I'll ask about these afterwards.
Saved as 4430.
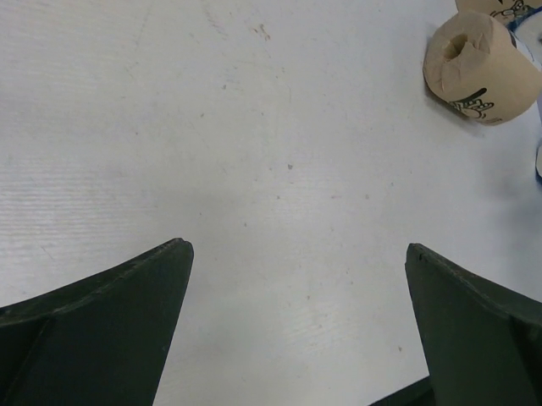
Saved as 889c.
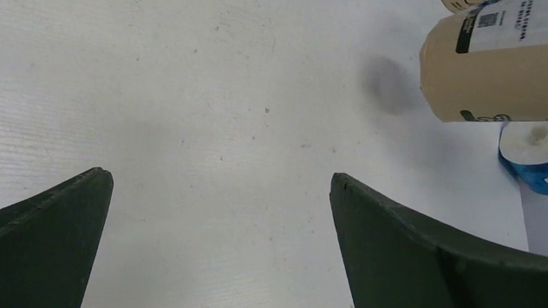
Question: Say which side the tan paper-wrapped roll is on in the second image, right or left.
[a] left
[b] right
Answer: [b]

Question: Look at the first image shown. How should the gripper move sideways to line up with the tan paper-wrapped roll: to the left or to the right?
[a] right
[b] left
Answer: [a]

